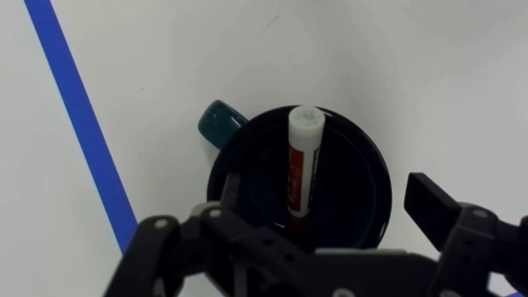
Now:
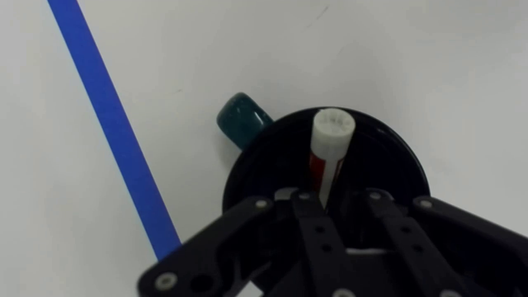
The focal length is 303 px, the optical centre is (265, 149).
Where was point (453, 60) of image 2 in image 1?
[391, 64]
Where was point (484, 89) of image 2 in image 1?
[419, 92]
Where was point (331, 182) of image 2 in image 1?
on the gripper
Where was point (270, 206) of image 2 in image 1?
on the gripper
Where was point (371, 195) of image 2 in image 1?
on the gripper
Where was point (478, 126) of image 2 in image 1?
[413, 125]
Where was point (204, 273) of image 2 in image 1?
on the gripper
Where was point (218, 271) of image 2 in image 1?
on the gripper
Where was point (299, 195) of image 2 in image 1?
on the gripper
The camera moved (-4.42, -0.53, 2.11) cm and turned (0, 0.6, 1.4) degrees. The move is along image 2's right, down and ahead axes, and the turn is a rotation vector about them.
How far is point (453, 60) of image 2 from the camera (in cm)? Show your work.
Same point in image 1: (391, 64)
Lens distortion: small
Corrected for the turn = (391, 64) rotated by (0, -0.6, -1.4) degrees = (385, 61)
Shift in x = 385 − 453 = -68 px
Pixels from centre = 385 − 265 = 120 px
Depth = (focal length × move right − pixels from centre × move ahead) / shift = (303 × (-4.42) − 120 × 2.11) / (-68) = (-1339.26 − 253.2) / (-68) = -1592.46 / (-68) = 23.4 cm
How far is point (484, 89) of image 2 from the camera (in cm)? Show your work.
Same point in image 1: (419, 92)
Lens distortion: small
Corrected for the turn = (419, 92) rotated by (0, -0.6, -1.4) degrees = (414, 89)
Shift in x = 414 − 484 = -70 px
Pixels from centre = 414 − 265 = 149 px
Depth = (focal length × move right − pixels from centre × move ahead) / shift = (303 × (-4.42) − 149 × 2.11) / (-70) = (-1339.26 − 314.39) / (-70) = -1653.65 / (-70) = 23.6 cm
